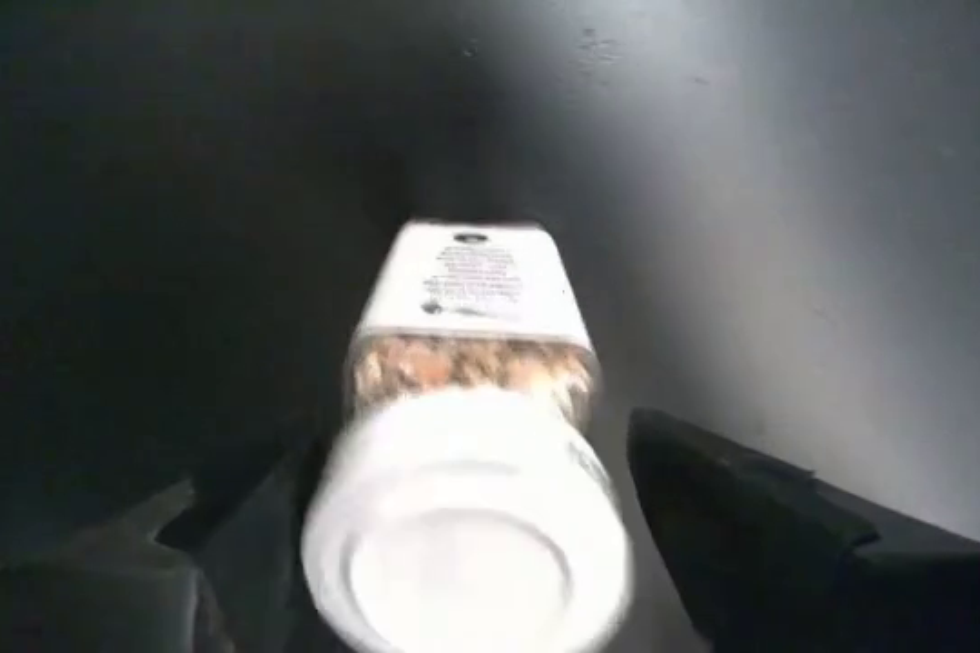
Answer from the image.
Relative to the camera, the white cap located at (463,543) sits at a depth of 3 inches.
